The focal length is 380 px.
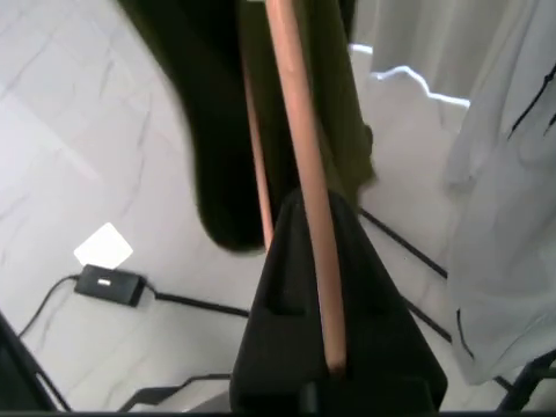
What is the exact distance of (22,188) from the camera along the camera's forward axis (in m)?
1.44

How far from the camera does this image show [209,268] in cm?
120.9

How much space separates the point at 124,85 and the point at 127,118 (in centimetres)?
20.3

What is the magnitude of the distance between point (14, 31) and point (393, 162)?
2.00m

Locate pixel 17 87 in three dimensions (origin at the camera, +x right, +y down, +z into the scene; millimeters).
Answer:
(-1196, -557, 1712)

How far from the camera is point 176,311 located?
1.15 m

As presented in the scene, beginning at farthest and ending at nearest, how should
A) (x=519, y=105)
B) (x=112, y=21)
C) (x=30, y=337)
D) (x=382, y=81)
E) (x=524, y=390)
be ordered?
(x=112, y=21) > (x=382, y=81) > (x=30, y=337) > (x=524, y=390) > (x=519, y=105)

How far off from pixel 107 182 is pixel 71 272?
356 mm

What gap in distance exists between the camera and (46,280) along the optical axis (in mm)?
1240

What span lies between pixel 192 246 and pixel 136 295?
0.23 meters

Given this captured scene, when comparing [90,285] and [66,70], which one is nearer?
[90,285]

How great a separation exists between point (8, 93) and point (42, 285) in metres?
1.01

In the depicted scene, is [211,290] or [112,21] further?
[112,21]

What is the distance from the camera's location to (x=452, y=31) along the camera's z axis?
1.14 meters

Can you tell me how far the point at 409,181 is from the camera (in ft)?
4.12

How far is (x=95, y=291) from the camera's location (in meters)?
1.18

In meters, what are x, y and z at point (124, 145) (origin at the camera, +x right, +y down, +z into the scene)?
(-0.609, -0.252, 1.488)

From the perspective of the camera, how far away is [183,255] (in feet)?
4.07

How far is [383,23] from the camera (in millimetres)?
1271

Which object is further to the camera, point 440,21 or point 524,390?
point 440,21

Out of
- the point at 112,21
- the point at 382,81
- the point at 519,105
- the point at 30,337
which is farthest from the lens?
the point at 112,21

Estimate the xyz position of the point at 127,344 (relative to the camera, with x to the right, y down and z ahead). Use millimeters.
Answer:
(-450, 408, 1120)

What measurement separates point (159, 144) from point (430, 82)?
105.4 centimetres
